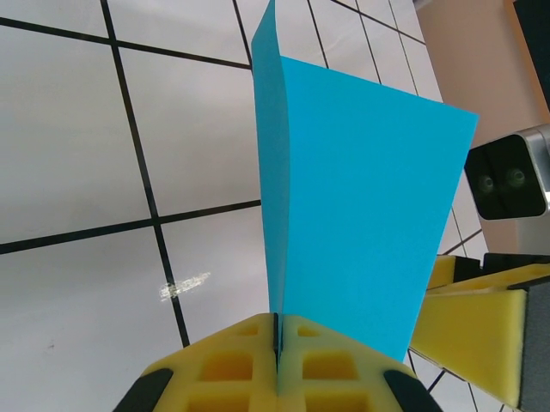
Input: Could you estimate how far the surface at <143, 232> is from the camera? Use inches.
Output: I'd estimate 6.7 in.
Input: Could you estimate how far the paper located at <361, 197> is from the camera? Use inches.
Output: I'd estimate 3.7 in.
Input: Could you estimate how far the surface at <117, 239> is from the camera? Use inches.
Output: I'd estimate 6.3 in.
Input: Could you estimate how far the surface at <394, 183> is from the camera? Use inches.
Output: I'd estimate 3.7 in.
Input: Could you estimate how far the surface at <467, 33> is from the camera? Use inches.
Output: I'd estimate 21.7 in.
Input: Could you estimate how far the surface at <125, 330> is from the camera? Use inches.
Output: I'd estimate 6.1 in.
